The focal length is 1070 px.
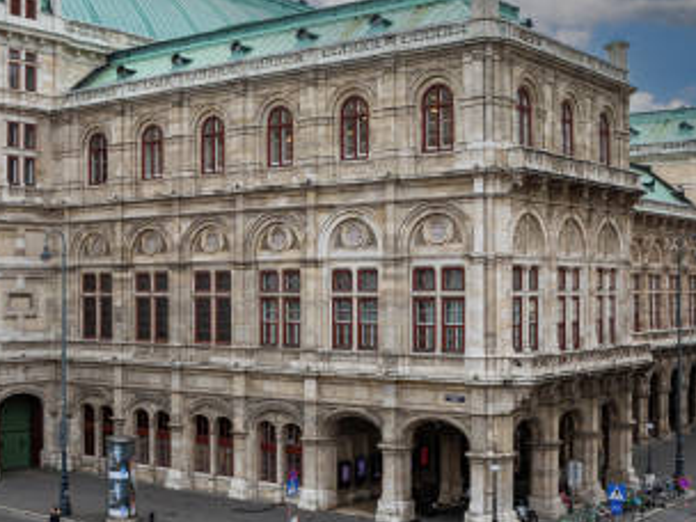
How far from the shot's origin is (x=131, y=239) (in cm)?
5488

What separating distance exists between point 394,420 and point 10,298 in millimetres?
23730

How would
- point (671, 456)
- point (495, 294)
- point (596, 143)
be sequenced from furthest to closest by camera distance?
1. point (671, 456)
2. point (596, 143)
3. point (495, 294)

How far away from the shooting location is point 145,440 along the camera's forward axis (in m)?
54.2

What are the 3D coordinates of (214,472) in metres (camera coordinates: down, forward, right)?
(10.01, 50.90, -6.36)

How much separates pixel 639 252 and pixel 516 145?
2637 centimetres

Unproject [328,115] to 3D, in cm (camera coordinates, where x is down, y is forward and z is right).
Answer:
(-642, 4718, -87)

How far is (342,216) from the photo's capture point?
46711 millimetres

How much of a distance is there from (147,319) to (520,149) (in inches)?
861

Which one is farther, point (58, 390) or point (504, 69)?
point (58, 390)

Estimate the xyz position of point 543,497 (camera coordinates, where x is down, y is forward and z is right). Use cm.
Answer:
(987, 4576, 814)

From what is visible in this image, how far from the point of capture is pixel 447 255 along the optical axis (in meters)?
43.8

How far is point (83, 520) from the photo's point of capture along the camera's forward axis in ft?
148

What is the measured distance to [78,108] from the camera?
5676 cm

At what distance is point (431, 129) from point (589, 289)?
10.9 m

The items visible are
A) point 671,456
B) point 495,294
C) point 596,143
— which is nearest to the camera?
point 495,294

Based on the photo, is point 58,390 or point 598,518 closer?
point 598,518

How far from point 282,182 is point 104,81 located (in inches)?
642

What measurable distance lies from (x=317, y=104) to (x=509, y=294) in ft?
39.9

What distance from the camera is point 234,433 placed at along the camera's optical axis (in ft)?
162

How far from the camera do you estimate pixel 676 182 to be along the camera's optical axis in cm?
7656

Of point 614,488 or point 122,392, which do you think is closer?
point 614,488

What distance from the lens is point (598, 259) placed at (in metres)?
50.1
